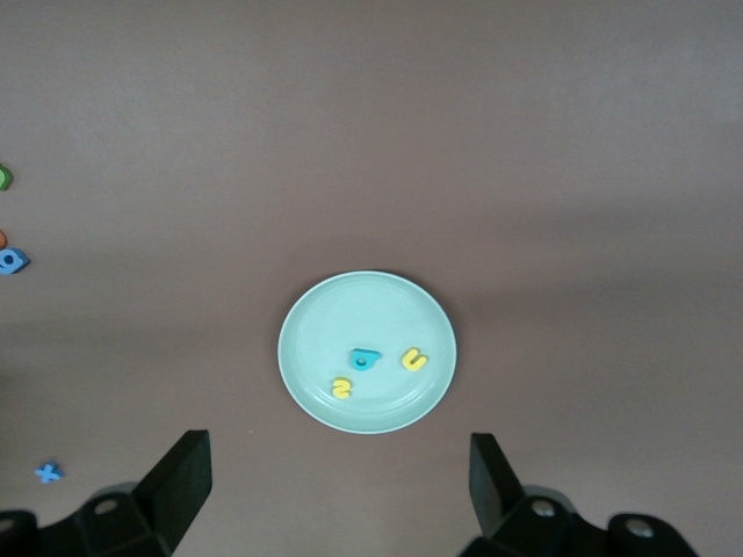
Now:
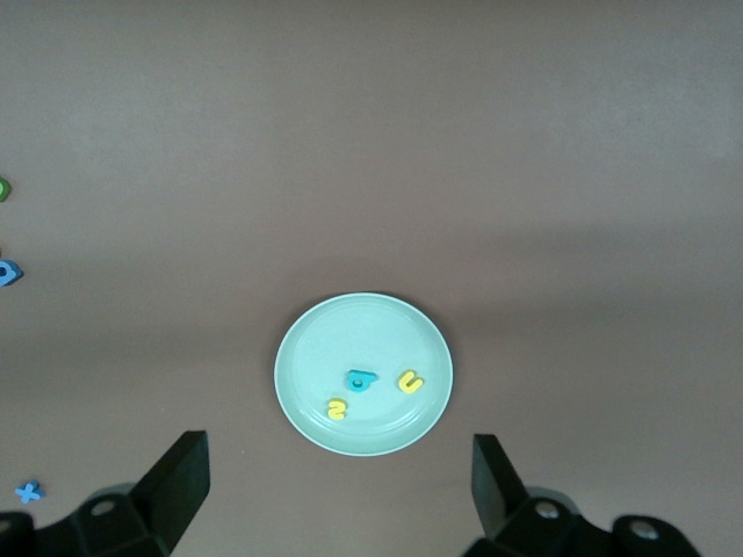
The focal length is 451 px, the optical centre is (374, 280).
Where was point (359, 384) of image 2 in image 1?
[363, 363]
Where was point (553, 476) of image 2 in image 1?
[560, 451]
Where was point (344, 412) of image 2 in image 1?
[348, 391]
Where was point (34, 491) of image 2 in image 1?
[53, 471]
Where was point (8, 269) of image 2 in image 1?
[15, 257]
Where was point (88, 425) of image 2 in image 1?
[100, 408]
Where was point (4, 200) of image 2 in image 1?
[6, 188]
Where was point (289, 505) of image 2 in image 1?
[298, 483]
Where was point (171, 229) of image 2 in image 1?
[170, 212]
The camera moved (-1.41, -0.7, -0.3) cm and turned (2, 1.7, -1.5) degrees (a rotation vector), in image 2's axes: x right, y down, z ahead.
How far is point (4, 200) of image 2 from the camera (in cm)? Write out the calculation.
In image 1: (6, 188)
Lens distortion: small
With the camera's turn undone = (6, 188) rotated by (-2, -1.7, 1.5) degrees = (-12, 192)
Parallax in x = -12 - 4 = -16 px
Pixels from centre = -12 - 374 = -386 px
Depth = (focal length * move right - pixels from centre * move ahead) / parallax = (451 * (-1.41) - (-386) * (-0.3)) / (-16) = (-635.91 - 115.8) / (-16) = -751.71 / (-16) = 47.0 cm
